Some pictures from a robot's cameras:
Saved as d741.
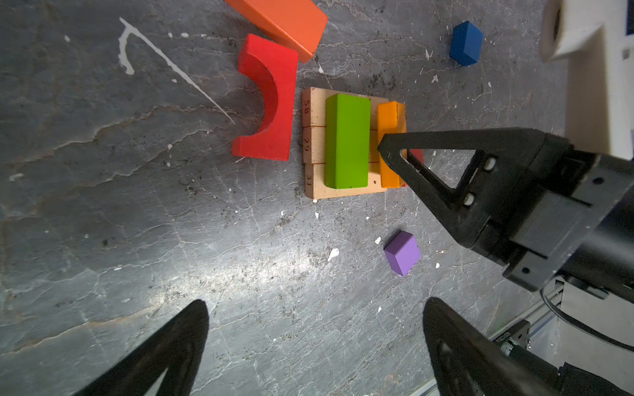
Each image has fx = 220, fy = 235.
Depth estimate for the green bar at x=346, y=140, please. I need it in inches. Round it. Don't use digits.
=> Six inches.
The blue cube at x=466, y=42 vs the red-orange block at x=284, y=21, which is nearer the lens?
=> The red-orange block.
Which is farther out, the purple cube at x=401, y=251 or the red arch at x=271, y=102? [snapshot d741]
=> The purple cube.
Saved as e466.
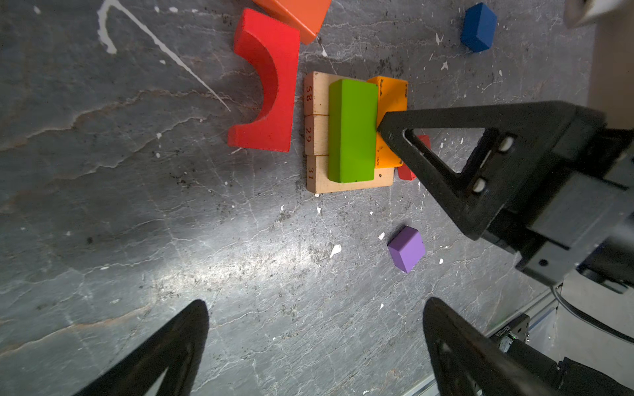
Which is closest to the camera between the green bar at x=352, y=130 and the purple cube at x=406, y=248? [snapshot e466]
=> The green bar.
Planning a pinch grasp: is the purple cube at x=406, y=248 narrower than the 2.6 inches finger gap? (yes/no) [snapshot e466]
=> Yes.
